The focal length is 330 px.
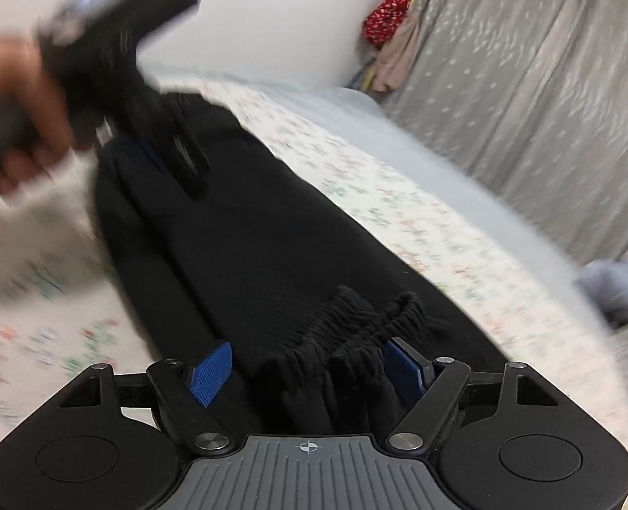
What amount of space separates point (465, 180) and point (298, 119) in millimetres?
702

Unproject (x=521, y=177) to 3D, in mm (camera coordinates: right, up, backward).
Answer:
(1378, 529, -1828)

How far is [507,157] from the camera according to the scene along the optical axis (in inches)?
71.64

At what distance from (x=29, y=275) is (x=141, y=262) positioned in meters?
0.081

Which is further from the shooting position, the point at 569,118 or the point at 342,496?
the point at 569,118

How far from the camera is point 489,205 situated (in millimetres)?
961

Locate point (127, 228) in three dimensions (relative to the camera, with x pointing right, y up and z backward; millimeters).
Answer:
(-135, 20, -211)

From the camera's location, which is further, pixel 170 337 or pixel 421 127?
pixel 421 127

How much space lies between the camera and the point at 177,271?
20.0 cm

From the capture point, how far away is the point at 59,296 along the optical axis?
0.503ft

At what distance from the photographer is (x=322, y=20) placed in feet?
5.407

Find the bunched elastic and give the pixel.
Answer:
(353, 330)

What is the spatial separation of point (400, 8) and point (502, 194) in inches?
58.12

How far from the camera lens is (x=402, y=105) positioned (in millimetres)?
2125

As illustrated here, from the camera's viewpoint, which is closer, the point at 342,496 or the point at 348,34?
the point at 342,496

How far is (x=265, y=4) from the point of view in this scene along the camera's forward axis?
1.317 metres

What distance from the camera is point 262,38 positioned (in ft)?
4.853

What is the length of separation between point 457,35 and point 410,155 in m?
1.626
